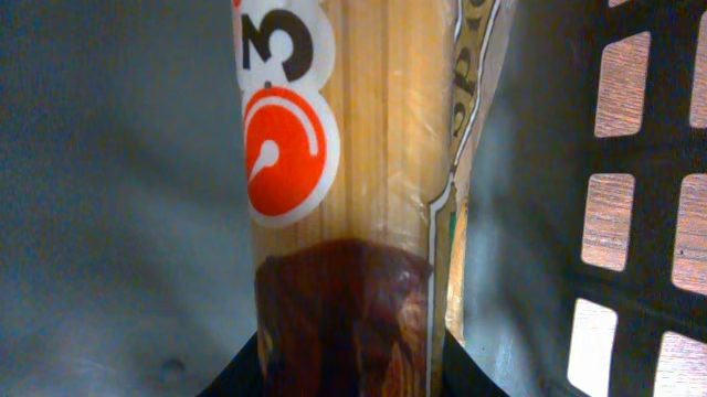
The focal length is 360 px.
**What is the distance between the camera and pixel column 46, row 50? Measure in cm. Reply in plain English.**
From where the picture was taken, pixel column 46, row 50 is about 9.3 cm away.

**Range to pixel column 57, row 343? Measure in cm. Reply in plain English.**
Pixel column 57, row 343 sits 9.8 cm from the camera.

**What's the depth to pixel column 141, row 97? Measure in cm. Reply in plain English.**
Pixel column 141, row 97 sits 9.7 cm from the camera.

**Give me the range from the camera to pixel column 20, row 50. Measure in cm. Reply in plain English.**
The image puts pixel column 20, row 50 at a depth of 9.2 cm.

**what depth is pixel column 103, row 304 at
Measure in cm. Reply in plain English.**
Pixel column 103, row 304 is at a depth of 9.9 cm.

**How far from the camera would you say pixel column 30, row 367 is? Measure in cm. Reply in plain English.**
Looking through the camera, pixel column 30, row 367 is about 9.7 cm away.

